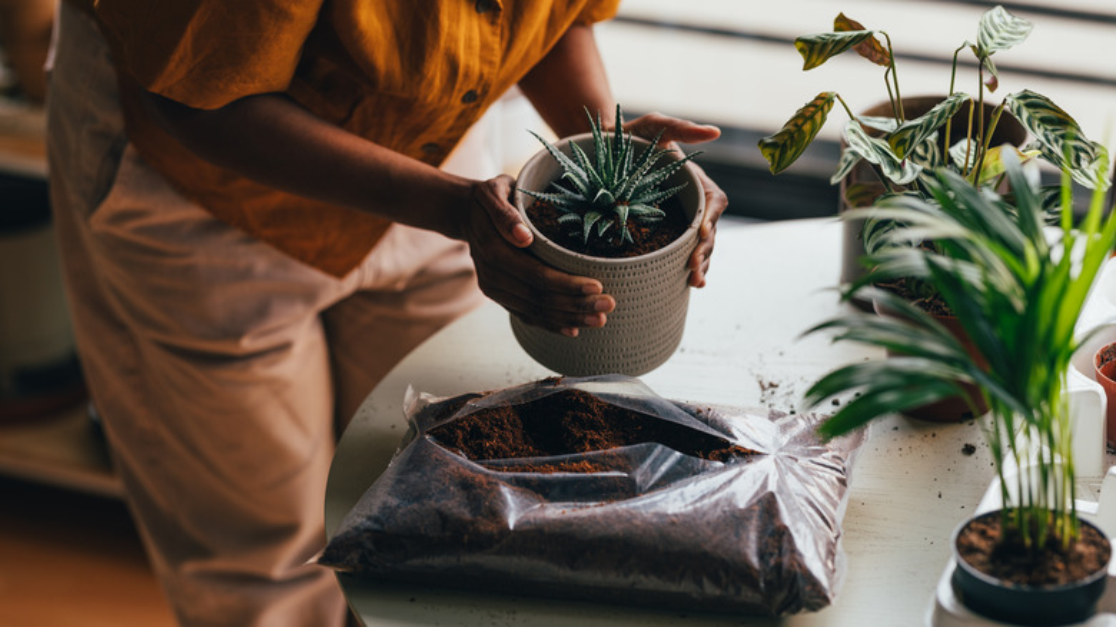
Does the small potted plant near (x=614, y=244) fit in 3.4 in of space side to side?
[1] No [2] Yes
[1] No

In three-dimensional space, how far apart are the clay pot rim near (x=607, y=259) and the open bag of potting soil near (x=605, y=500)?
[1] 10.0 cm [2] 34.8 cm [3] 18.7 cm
[3] 18.7 cm

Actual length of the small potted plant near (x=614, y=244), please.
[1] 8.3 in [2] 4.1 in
[1] 8.3 in

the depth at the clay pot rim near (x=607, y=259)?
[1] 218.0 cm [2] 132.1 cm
[2] 132.1 cm

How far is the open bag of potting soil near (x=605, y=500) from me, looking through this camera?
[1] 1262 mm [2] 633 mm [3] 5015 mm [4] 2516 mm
[1] 1262 mm

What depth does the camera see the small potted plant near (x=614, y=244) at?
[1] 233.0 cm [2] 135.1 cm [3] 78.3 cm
[2] 135.1 cm

